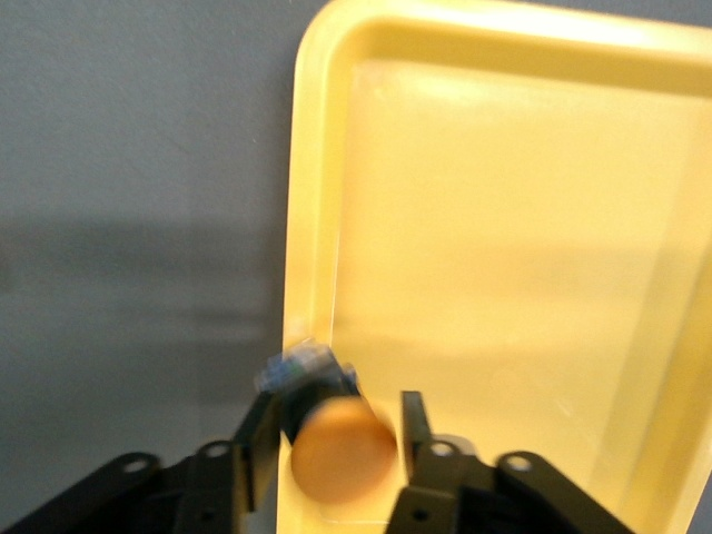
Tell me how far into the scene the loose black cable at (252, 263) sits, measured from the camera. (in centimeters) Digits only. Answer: Not in view.
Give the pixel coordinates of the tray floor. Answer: (501, 255)
